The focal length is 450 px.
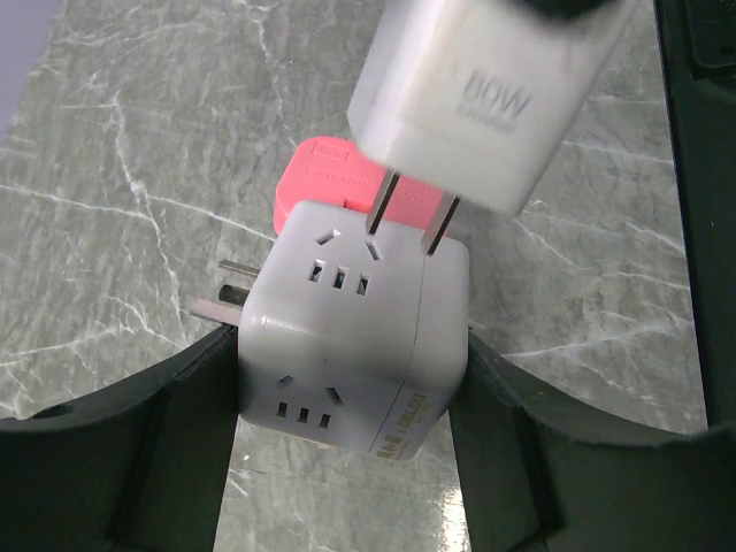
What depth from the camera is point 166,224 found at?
395mm

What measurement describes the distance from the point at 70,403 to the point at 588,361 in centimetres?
23.2

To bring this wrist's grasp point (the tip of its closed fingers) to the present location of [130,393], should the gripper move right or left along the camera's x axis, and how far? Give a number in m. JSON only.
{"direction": "left", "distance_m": 0.040}

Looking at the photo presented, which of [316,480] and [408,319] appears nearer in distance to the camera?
[408,319]

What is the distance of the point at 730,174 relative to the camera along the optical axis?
0.778ft

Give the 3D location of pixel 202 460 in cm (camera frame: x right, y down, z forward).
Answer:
(-3.8, 4.3, 10.5)

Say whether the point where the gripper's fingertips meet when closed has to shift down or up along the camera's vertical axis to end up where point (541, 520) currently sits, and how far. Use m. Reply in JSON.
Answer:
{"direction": "down", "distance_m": 0.018}

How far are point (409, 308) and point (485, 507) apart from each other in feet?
0.157

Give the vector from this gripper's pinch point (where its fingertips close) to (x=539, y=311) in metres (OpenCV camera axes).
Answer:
(0.104, 0.000, 0.104)

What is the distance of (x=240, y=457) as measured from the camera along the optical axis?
0.295 m

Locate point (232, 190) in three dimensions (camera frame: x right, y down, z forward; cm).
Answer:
(-11.2, -7.4, 37.7)

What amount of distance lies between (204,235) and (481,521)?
0.328 meters

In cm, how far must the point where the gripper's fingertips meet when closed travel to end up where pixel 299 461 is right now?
16.5

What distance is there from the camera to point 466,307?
0.123m

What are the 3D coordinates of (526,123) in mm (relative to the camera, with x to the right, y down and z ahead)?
(24, -23, 67)

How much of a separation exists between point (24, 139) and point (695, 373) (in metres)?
0.695

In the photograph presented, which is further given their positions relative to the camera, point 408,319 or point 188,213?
point 188,213

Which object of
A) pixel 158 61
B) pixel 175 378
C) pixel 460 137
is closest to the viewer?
pixel 460 137

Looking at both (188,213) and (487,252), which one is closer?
(487,252)

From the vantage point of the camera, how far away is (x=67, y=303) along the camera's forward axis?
0.411m

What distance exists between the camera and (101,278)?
0.405 meters

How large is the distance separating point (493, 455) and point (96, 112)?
0.571 m

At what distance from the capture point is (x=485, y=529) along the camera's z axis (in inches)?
3.80

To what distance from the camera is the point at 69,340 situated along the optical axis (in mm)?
394

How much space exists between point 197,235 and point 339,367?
304mm

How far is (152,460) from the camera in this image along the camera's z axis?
8.1 cm

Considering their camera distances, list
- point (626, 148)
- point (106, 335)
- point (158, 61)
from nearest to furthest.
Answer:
point (626, 148), point (106, 335), point (158, 61)
